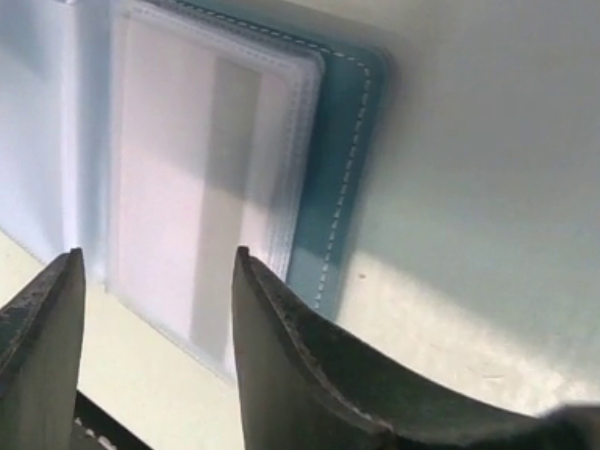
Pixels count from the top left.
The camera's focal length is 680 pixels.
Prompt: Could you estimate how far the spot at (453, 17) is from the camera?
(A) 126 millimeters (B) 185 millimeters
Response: A

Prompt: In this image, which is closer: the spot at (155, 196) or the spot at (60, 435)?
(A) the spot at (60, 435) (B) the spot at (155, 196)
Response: A

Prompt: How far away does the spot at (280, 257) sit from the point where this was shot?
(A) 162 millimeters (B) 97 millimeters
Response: A

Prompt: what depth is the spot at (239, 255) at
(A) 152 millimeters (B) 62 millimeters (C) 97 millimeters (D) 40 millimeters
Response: A

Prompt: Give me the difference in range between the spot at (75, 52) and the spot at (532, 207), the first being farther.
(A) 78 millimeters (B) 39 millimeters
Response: B

